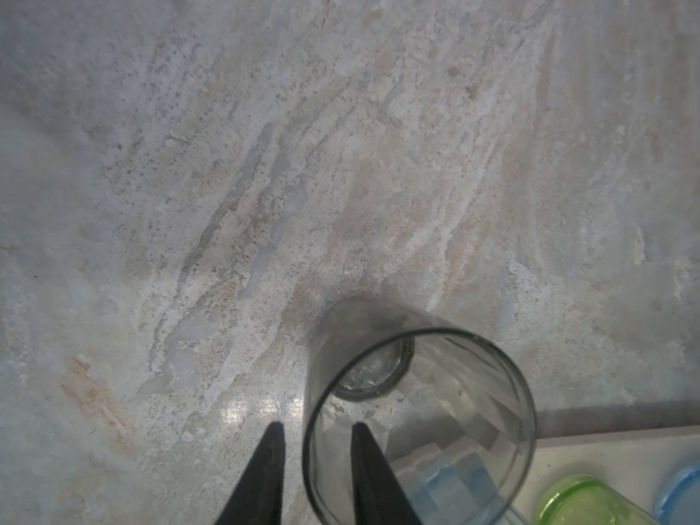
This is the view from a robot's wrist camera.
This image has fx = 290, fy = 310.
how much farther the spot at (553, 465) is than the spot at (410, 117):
46 millimetres
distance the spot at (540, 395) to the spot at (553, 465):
46 millimetres
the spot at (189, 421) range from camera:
152 millimetres
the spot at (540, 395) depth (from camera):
195 millimetres
